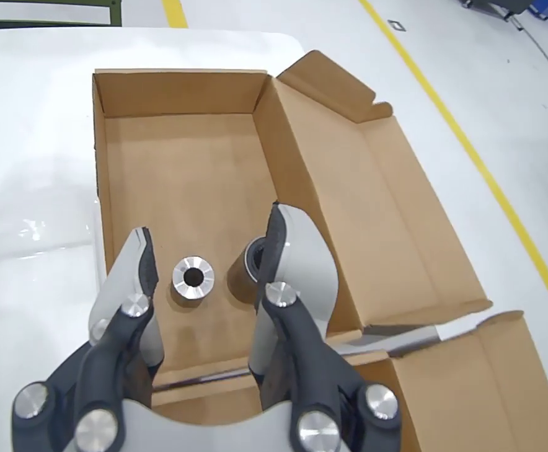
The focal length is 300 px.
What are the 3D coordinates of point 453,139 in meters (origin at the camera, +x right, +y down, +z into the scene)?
(0.977, -0.472, 1.776)

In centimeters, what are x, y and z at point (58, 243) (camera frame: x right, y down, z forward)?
(-21.7, 1.8, 26.4)

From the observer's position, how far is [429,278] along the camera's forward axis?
43.6 centimetres

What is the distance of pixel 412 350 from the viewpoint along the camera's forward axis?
285 millimetres

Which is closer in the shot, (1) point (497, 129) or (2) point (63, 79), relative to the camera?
(2) point (63, 79)

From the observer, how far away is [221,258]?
0.324 meters

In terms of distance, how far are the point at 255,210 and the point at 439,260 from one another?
0.898 ft

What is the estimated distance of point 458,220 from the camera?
57.95 inches

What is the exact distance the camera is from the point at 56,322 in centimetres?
24.4

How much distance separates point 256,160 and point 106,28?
1.052 feet

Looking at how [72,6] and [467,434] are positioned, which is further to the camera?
[72,6]

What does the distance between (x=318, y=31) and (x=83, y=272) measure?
1.990 m

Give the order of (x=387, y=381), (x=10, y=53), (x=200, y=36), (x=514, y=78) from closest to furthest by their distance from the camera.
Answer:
(x=387, y=381), (x=10, y=53), (x=200, y=36), (x=514, y=78)

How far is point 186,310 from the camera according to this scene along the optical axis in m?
0.288

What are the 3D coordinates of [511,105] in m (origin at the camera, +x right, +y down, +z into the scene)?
(1.708, -0.870, 2.327)

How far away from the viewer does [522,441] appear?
0.363m

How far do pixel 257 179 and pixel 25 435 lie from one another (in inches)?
13.67

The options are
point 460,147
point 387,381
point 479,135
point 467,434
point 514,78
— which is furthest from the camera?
point 514,78

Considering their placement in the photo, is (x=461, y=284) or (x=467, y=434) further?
(x=461, y=284)

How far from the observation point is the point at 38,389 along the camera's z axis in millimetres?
60

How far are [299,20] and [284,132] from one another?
1809mm

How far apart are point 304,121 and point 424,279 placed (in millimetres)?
264

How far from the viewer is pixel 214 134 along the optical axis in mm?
390
